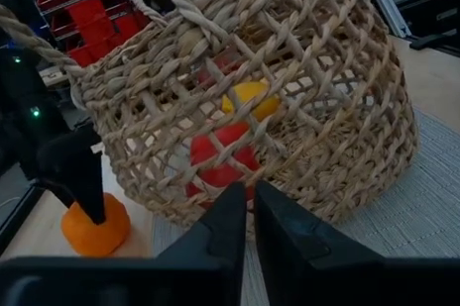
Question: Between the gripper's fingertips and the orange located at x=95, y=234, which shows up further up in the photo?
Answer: the gripper's fingertips

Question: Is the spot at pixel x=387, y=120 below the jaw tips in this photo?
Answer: no

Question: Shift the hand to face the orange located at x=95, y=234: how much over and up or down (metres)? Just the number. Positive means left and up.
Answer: [+0.155, -0.163]

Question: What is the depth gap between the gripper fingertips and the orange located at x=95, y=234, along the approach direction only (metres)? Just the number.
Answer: 0.205

